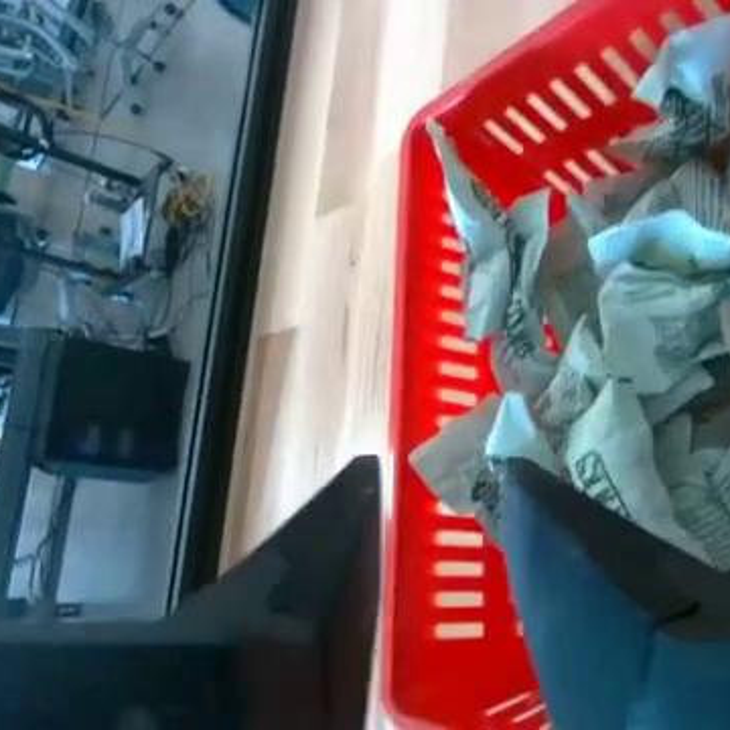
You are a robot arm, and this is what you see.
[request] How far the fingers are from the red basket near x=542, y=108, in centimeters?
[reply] 10.4 cm
